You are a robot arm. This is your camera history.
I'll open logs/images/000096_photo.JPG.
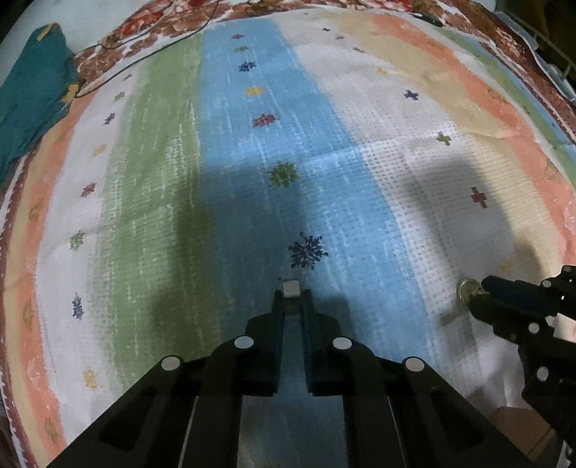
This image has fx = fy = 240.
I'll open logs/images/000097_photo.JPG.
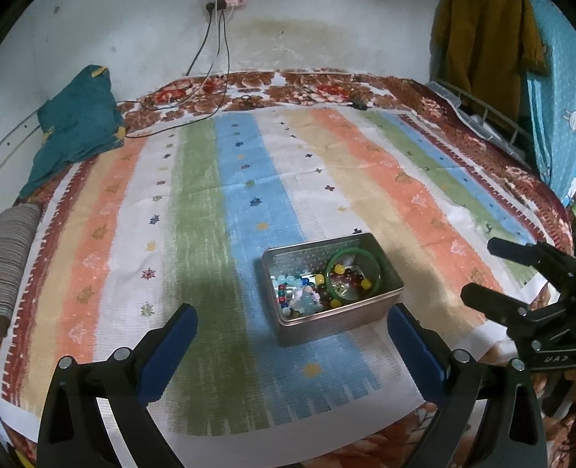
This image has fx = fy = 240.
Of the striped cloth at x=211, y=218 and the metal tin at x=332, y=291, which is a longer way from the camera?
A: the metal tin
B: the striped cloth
B
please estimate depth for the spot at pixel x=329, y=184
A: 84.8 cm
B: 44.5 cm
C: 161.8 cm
B
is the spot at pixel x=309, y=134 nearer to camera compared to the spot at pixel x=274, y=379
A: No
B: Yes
A
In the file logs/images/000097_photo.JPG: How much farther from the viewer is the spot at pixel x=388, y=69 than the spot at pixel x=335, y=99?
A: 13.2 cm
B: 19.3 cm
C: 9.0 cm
A
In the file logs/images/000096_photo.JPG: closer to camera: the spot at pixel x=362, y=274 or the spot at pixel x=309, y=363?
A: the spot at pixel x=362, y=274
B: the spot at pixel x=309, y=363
B
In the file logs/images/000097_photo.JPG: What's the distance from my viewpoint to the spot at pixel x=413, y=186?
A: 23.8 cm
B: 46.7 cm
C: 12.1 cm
B
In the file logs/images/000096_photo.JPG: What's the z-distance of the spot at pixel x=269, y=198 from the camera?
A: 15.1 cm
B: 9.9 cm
A
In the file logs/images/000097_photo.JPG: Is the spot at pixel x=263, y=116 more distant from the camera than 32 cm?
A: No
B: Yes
B
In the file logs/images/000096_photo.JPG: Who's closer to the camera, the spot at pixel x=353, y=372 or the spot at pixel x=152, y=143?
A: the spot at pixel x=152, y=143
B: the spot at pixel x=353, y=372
B
